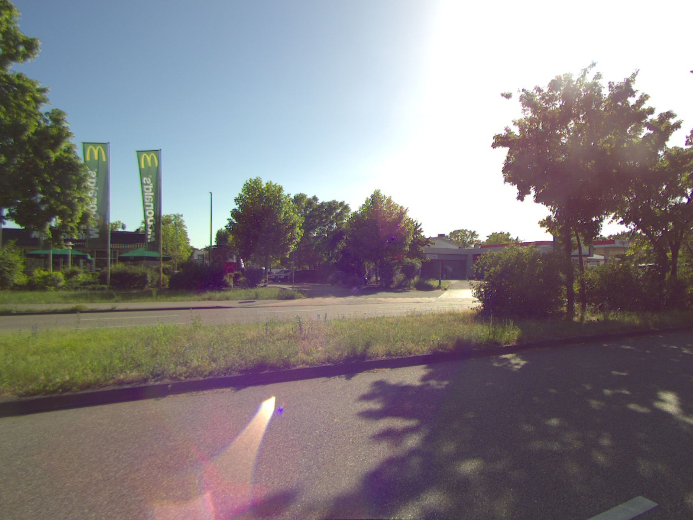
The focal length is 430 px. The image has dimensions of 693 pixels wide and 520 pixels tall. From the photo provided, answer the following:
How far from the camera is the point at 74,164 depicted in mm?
21563

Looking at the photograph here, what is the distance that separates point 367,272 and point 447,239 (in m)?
33.4

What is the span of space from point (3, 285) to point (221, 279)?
12.8m

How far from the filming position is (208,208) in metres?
33.5

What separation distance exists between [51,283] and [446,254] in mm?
48128

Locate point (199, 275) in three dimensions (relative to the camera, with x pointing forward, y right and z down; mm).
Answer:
(28953, -9726, 977)

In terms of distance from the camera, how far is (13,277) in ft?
88.2

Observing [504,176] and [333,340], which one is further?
[504,176]

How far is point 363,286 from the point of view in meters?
36.8

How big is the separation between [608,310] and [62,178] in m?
23.3

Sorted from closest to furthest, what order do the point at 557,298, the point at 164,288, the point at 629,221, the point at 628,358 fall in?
the point at 628,358 → the point at 557,298 → the point at 629,221 → the point at 164,288

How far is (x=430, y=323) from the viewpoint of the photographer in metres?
9.46

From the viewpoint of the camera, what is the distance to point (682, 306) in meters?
13.5

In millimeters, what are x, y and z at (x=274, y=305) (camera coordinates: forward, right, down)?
(21814, -3604, 2215)

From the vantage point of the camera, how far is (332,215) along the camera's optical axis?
55.9 meters

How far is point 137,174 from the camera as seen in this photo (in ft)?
97.0

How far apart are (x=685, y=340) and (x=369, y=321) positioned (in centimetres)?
683

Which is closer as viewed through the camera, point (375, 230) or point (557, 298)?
point (557, 298)

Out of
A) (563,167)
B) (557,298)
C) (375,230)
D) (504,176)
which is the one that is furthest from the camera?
(375,230)

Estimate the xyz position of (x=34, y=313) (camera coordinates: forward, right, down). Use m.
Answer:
(17.59, -12.30, 2.02)

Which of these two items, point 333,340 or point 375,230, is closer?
point 333,340

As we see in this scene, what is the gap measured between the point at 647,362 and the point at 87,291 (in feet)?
81.9

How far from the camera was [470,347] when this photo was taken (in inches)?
283
